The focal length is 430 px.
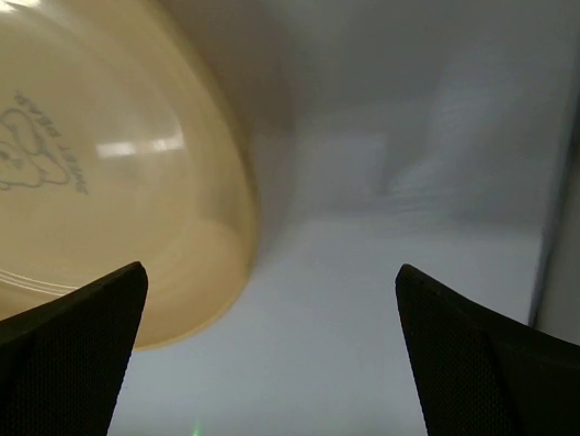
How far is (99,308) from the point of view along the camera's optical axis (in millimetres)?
112

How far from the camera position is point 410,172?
160mm

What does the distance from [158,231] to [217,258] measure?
2.8 centimetres

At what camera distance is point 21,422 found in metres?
0.081

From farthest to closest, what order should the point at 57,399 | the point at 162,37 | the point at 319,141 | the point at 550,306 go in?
the point at 550,306 > the point at 319,141 > the point at 162,37 > the point at 57,399

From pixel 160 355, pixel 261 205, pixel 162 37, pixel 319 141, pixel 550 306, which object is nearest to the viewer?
pixel 162 37

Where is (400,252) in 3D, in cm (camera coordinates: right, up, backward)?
(4.8, -1.5, -18.8)

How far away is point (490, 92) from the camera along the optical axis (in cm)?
13.7

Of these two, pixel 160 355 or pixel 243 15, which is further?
pixel 160 355

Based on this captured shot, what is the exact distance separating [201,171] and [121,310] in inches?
2.32

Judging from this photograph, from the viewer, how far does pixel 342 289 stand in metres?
0.208

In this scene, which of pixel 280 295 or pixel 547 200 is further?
pixel 280 295

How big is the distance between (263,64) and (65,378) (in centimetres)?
10.3

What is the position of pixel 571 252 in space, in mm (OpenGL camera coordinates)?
(118, -14, -179)

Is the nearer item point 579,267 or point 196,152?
point 196,152

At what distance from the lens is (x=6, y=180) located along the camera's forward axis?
176mm

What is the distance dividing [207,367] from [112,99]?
18.3 centimetres

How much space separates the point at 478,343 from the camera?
8.3cm

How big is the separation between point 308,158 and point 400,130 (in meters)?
0.034

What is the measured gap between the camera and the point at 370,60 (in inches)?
5.24

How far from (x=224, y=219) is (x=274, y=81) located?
60 mm

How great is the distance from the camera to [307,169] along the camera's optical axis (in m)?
0.163

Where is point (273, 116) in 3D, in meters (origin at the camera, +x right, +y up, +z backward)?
(-0.006, 0.035, -0.149)
